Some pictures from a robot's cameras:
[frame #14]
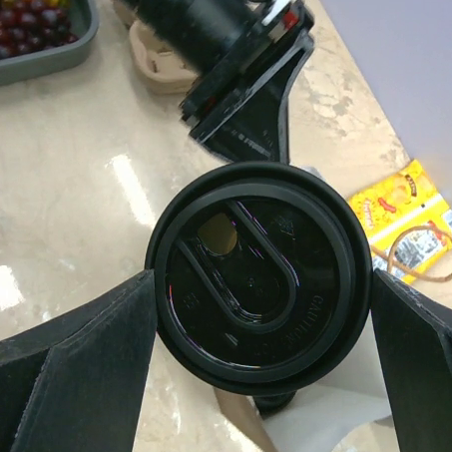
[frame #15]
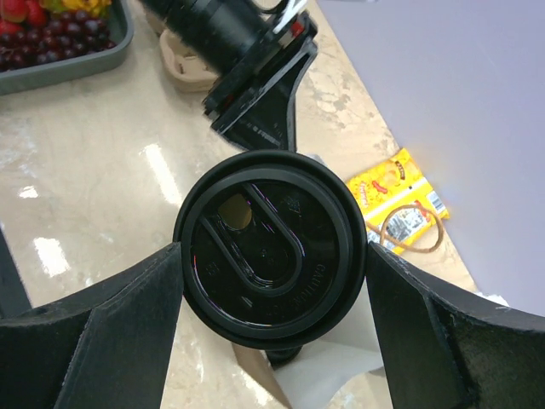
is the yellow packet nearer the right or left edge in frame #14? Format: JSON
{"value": "right"}
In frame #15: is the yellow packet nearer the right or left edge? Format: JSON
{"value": "right"}
